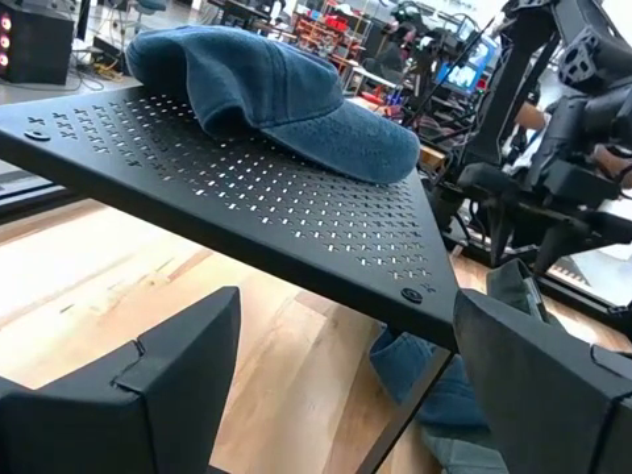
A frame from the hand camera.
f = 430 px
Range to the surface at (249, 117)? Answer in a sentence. The z-distance from the camera to the surface at (249, 117) is 28.0 centimeters.
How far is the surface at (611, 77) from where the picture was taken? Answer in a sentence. The z-distance from the camera to the surface at (611, 77) is 44.6 centimeters.
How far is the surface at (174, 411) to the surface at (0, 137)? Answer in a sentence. The vector from the surface at (174, 411) to the surface at (0, 137) has a length of 16.6 centimeters.
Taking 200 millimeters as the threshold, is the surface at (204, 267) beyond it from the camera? Yes
